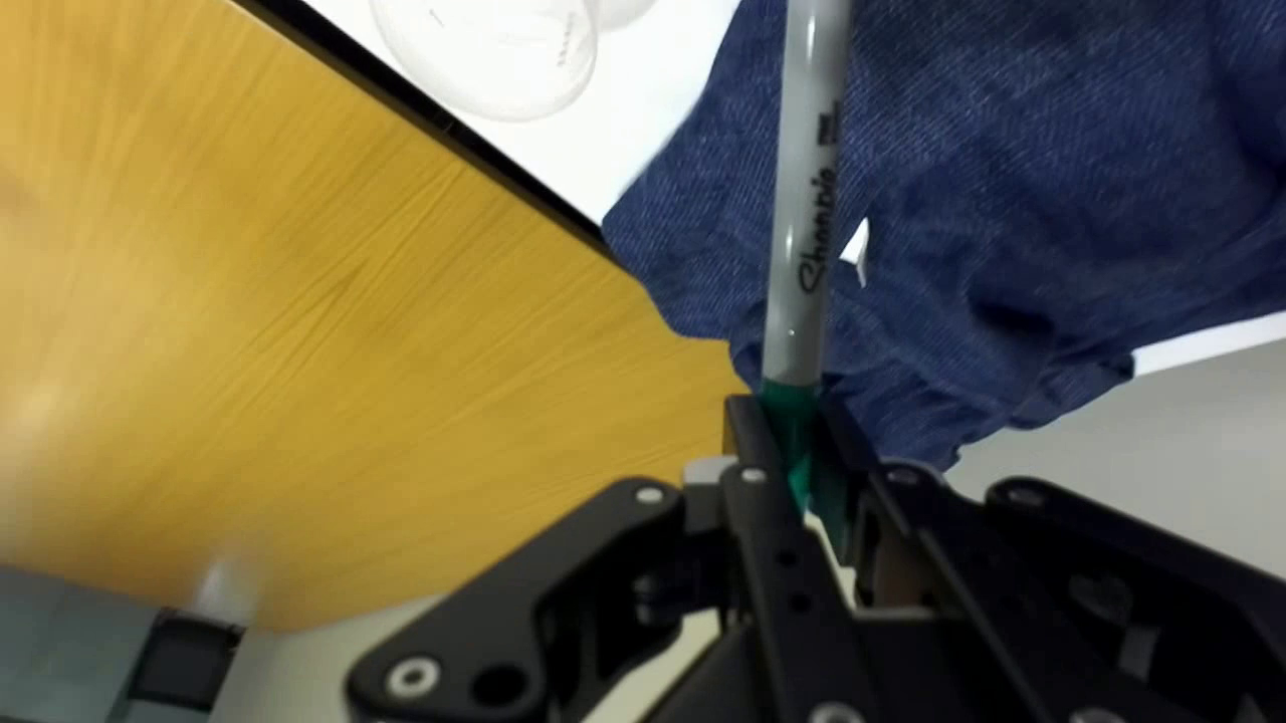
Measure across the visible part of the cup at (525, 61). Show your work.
Real span ≈ 8.2 cm
Endpoints: (398, 61), (595, 61)
Span in pixels = 595 - 398 = 197 px
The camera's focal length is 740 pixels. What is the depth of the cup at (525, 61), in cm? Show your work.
Depth = focal length × real span / span in pixels = 740 × 8.2 / 197 = 30.8 cm
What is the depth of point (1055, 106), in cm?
30.0
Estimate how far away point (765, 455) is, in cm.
13.7
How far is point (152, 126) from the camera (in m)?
0.513
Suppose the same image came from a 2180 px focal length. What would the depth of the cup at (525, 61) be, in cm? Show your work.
Depth = focal length × real span / span in pixels = 2180 × 8.2 / 197 = 90.7 cm
